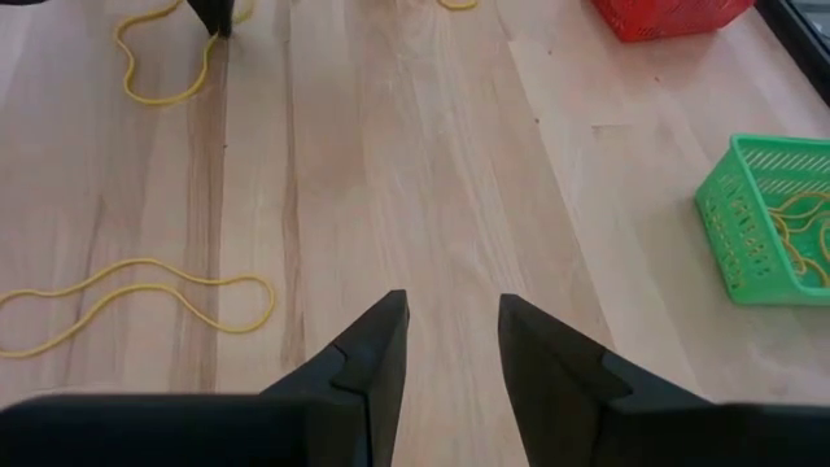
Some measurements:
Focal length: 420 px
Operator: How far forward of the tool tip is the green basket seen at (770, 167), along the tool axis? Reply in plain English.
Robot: Ignoring sideways offset, the green basket seen at (770, 167) is ahead of the fingertips along the gripper's pointing direction by 20.5 centimetres.
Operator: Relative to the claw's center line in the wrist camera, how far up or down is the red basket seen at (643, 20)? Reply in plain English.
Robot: In the wrist camera image, the vertical offset of the red basket seen at (643, 20) from the gripper's pointing line is 10.5 centimetres up.
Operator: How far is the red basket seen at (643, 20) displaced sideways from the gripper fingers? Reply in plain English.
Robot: To be in line with the red basket seen at (643, 20), the fingertips should slide 19.0 centimetres to the right.
